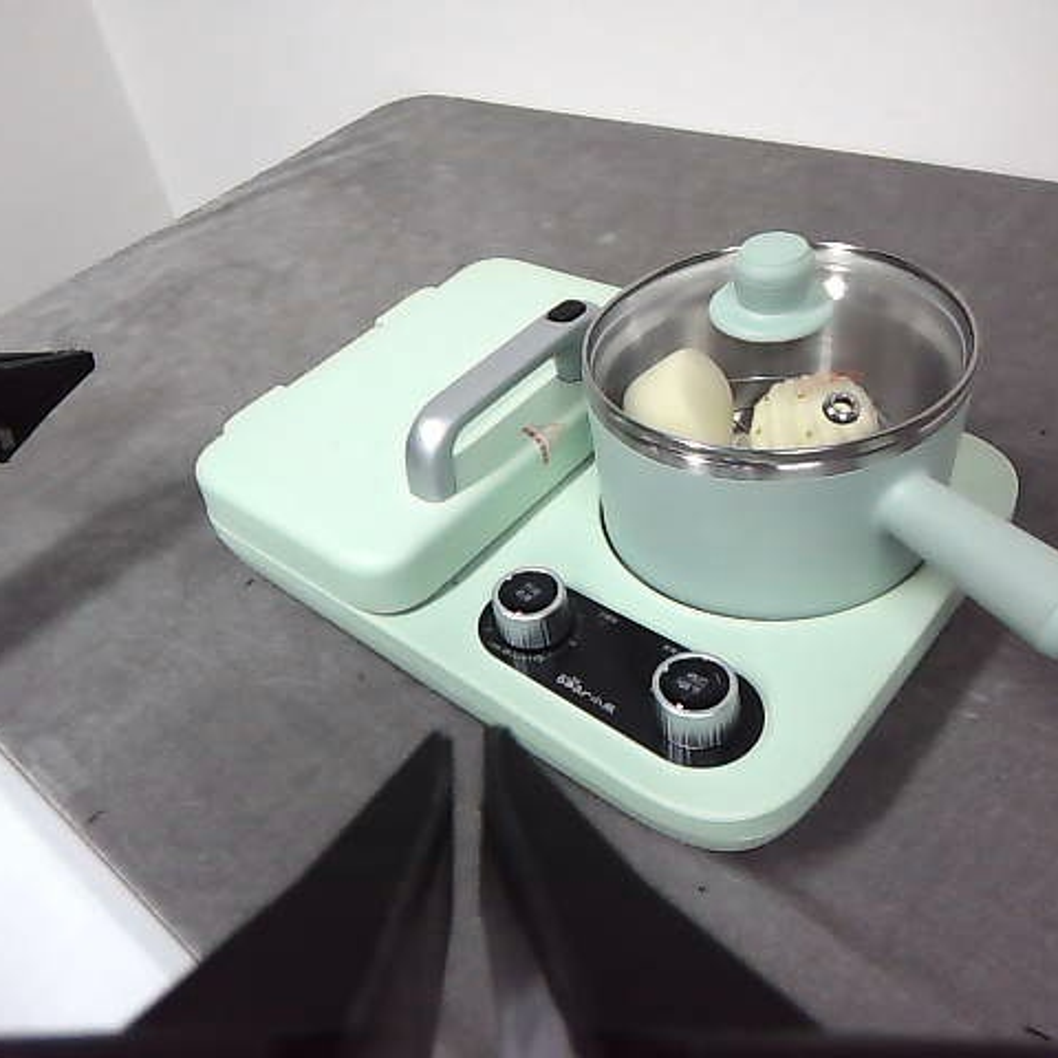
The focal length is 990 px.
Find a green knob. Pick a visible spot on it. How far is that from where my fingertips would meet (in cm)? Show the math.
Where the fingertips would meet: at (470, 764), depth ≈ 12.3 cm
Green knob: at (776, 276), depth ≈ 38.9 cm
Ahead = object depth - fingertip depth = 38.9 - 12.3 = 26.6 cm
Right of the fingertips ≈ 12.1 cm
Down from the fingertips ≈ -12.7 cm
Total distance = sqrt(ahead^2 + right^2 + down^2) = sqrt(26.6^2 + 12.1^2 + (-12.7)^2) = 31.9 cm
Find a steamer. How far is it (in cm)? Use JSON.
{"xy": [776, 516], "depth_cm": 38.3}
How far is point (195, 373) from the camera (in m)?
0.772
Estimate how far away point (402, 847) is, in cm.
9.1
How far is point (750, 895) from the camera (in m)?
0.394
